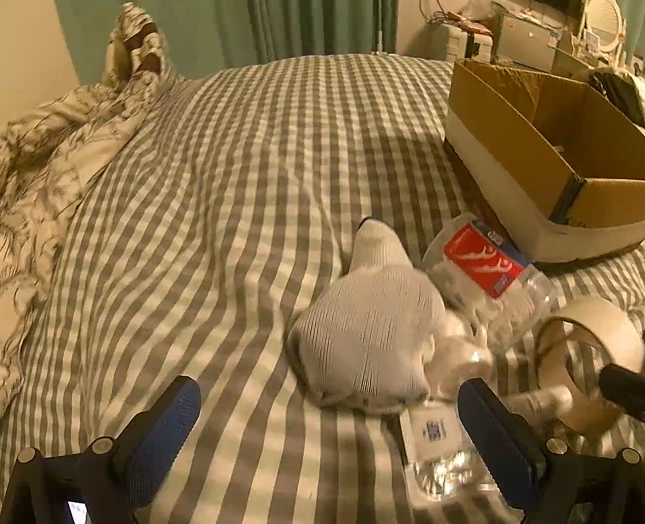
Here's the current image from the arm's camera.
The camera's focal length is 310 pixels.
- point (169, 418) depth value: 7.7 cm
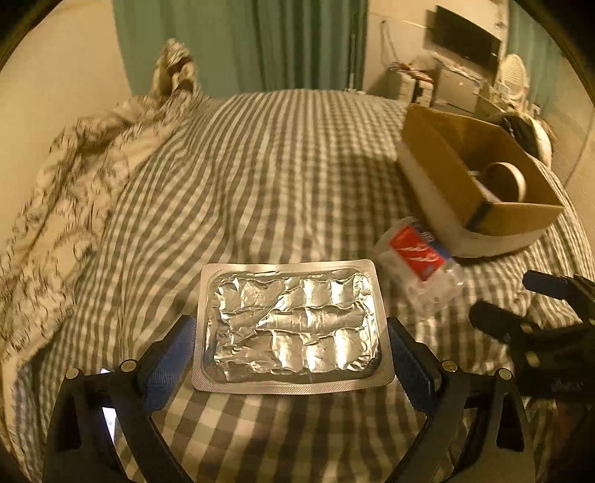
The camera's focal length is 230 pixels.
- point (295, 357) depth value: 10.0 cm
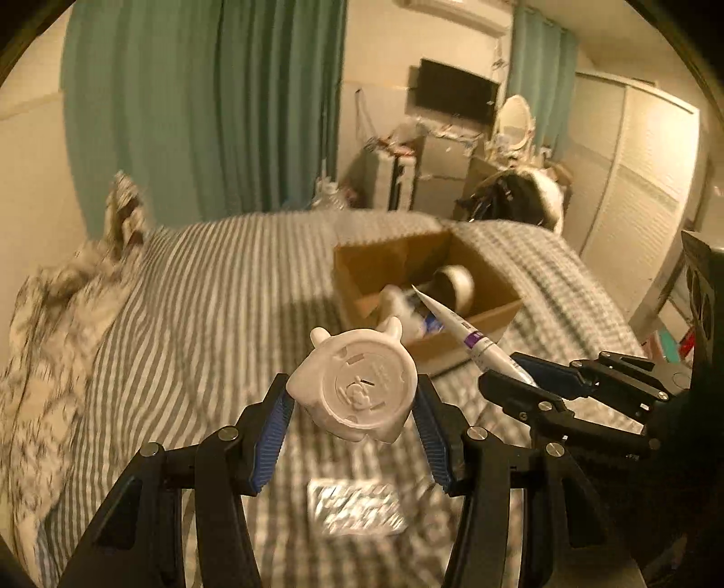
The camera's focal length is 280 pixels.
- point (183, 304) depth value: 43.9 cm
